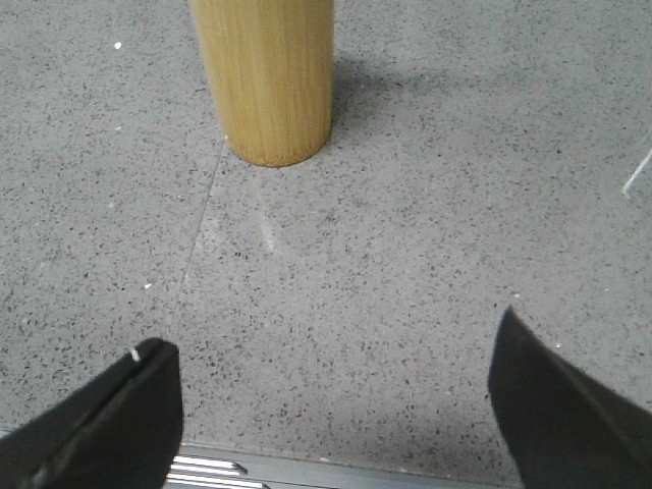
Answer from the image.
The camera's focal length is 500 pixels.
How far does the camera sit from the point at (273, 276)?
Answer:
12.1 inches
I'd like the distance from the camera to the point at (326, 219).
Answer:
12.9 inches
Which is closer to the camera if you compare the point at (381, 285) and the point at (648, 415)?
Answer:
The point at (648, 415)
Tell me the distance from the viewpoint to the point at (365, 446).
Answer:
10.1 inches
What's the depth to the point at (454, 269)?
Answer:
12.1 inches
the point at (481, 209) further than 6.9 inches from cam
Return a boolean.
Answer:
True
